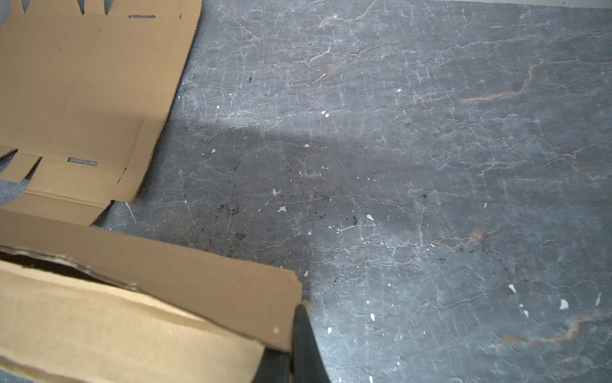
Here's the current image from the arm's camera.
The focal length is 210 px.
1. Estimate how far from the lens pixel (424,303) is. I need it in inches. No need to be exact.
9 inches.
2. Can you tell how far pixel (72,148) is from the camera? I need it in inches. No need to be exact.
I'd estimate 14 inches.
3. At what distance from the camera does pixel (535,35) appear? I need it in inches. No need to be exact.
Depth: 12 inches.
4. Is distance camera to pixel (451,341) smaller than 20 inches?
yep
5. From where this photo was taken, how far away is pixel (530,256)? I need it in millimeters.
Roughly 238 millimeters.
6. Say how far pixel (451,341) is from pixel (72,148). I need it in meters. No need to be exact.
About 0.58 meters.
